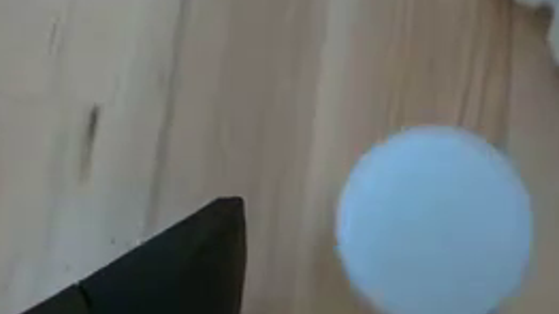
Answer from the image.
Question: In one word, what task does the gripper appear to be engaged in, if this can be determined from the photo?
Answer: Unclear

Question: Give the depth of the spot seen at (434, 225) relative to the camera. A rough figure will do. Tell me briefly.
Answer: It's 90 millimetres away.

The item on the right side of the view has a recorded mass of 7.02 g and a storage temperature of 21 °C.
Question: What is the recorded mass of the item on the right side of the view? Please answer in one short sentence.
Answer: The recorded mass of the item is 7.02 g.

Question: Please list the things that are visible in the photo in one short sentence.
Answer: A pale round object, a dark gripper finger and part of a white object are visible on a wooden surface.

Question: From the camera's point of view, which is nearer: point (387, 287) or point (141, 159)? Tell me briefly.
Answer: Point (387, 287), it seems.

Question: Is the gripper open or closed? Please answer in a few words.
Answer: Cannot be determined from this view

